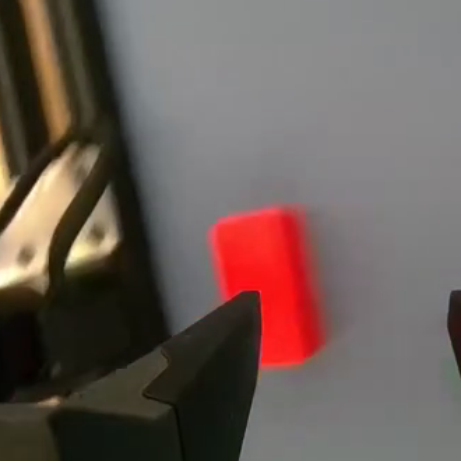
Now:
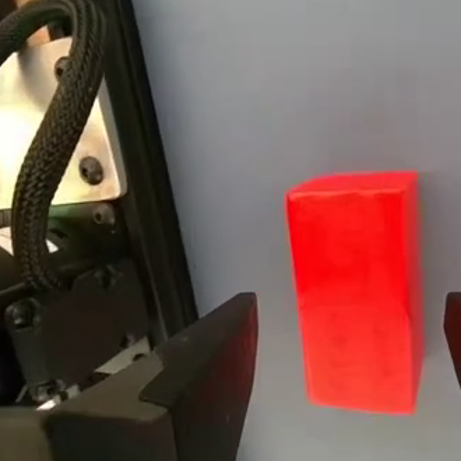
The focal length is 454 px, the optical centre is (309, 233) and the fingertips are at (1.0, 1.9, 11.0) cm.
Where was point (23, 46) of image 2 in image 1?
[60, 156]
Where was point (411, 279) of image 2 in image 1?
[299, 280]
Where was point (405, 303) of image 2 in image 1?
[295, 296]
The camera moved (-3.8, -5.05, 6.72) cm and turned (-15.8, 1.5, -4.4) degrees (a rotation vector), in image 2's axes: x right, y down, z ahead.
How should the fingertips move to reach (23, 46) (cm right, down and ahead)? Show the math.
In image 1: (60, 156)
Lens distortion: small
Without the rotation = (60, 156) rotated by (15.8, -1.5, 4.4) degrees = (31, -8)
Disparity in y = -8 - 46 = -54 px
Pixels from centre = -8 - 233 = -241 px
Depth = (focal length * move down - pixels from centre * move ahead) / disparity = (454 * (-5.05) - (-241) * 6.72) / (-54) = (-2292.7 - (-1619.52)) / (-54) = -673.18 / (-54) = 12.5 cm
Right of the camera = (x - centre x) * depth / focal length = (23 - 309) * 12.5 / 454 = -7.9 cm
Down from the camera = (y - centre y) * depth / focal length = (46 - 233) * 12.5 / 454 = -5.1 cm
Offset = (right, down, depth) - fingertips = (-7.9, -5.1, 12.5) - (1.0, 1.9, 11.0) = (-8.9, -7.0, 1.5) cm
Between the fingers? no
